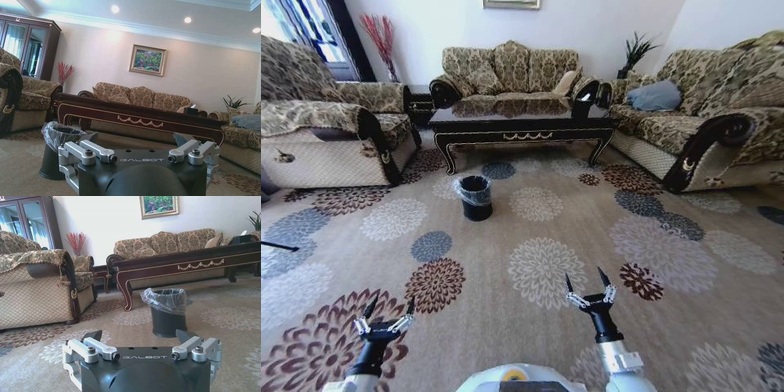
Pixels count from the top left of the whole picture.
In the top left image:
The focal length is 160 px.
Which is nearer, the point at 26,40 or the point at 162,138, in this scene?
the point at 162,138

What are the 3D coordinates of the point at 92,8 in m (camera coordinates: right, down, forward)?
(-0.809, -2.009, 3.495)

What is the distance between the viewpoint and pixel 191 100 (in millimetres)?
3662

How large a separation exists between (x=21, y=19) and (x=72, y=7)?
112.2 cm

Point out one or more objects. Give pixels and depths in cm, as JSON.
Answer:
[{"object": "bin", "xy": [55, 148], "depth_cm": 88.7}]

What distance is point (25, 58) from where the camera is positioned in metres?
3.435

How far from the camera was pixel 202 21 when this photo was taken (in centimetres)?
329.7

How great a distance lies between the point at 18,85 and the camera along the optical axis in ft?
5.060

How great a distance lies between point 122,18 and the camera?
145.37 inches

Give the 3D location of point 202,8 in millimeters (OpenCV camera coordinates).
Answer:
(1368, -1684, 2949)

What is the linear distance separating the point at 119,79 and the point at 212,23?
2.322 metres

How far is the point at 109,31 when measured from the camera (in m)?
3.840

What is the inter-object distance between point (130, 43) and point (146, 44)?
1.250 feet

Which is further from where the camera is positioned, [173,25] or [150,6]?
[173,25]

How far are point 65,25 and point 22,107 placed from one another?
9.662 ft

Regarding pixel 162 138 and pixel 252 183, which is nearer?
pixel 252 183

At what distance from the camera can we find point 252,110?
3.549 meters

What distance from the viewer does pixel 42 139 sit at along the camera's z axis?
1678mm
